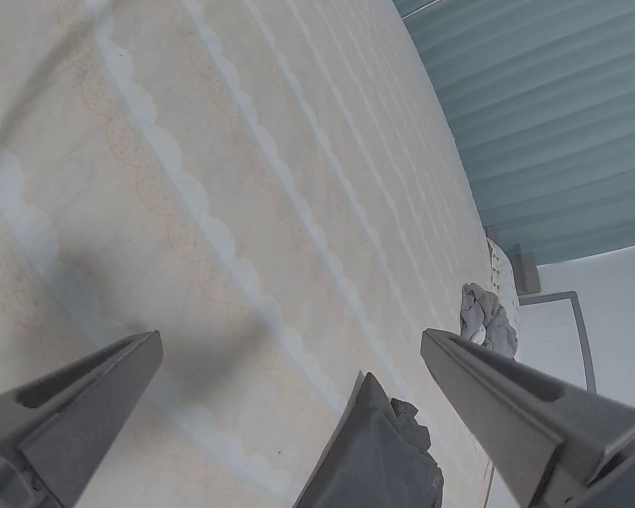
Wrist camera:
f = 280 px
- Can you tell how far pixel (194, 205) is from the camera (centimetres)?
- Around 14 centimetres.
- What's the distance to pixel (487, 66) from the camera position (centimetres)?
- I'd say 111 centimetres.
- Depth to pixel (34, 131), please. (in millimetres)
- The depth is 76 millimetres.
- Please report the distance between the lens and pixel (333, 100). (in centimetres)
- Roughly 28 centimetres.
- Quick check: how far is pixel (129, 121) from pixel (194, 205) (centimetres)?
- It comes to 6 centimetres.
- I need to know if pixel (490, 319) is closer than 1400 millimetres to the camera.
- yes
